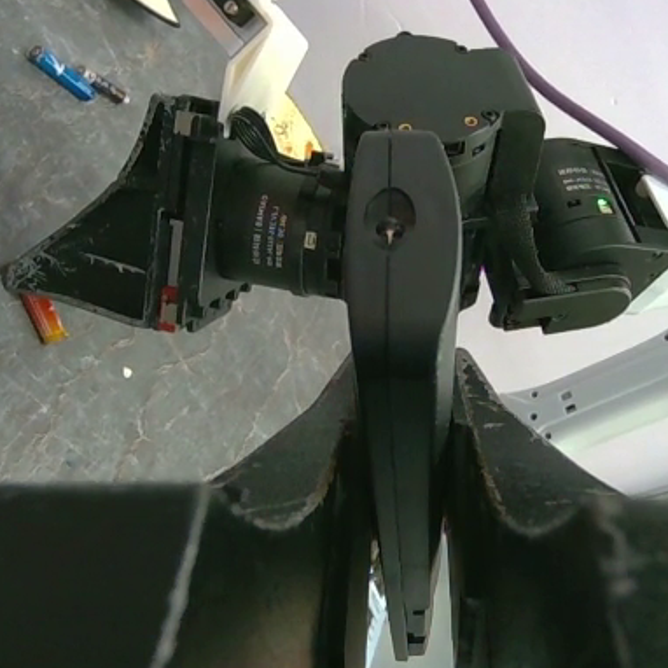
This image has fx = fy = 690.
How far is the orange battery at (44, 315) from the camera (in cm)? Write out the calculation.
Physical size ≈ 2.5 cm
Edges: (33, 294), (57, 341)
Size in the image = √((57 − 33)² + (341 − 294)²) = 53 px
Depth = focal length × physical size ÷ size in the image = 690 × 2.5 ÷ 53 = 32.5 cm
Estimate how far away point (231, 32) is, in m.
0.280
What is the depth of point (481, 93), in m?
0.228
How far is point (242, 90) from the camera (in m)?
0.289
